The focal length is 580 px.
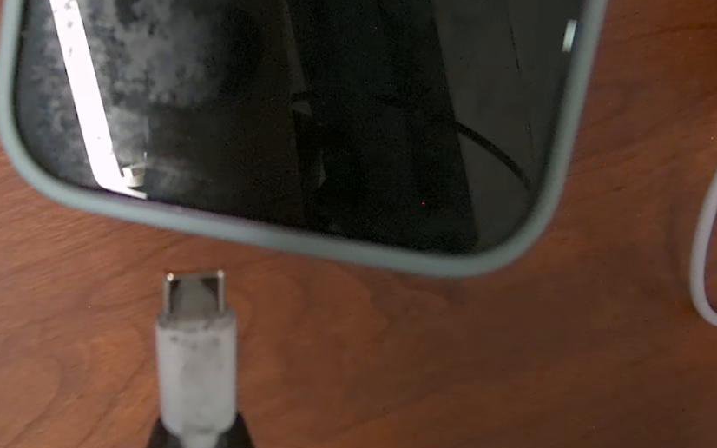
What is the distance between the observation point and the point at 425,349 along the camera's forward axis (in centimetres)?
22.6

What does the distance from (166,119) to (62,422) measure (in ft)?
0.47

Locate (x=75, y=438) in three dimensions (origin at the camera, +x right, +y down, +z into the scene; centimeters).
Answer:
(-8.9, 6.3, 17.9)

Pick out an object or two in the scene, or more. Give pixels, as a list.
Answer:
- charging cable (198, 360)

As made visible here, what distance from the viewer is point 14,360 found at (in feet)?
0.54

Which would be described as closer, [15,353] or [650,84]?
[15,353]

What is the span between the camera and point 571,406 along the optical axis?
259 mm

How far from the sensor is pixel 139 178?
0.07m

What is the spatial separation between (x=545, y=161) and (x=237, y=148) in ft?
0.13

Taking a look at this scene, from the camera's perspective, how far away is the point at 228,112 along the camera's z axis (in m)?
0.07

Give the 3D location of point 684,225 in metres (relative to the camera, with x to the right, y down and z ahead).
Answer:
(0.117, -0.003, 0.262)

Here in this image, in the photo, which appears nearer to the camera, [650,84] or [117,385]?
[117,385]

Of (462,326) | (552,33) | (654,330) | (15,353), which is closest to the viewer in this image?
(552,33)

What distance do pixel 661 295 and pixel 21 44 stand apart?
25.4cm

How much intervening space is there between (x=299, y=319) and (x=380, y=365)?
0.03 meters

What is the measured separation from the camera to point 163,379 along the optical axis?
0.270ft

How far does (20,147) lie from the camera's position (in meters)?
0.07

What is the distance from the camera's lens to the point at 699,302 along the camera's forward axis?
250 millimetres
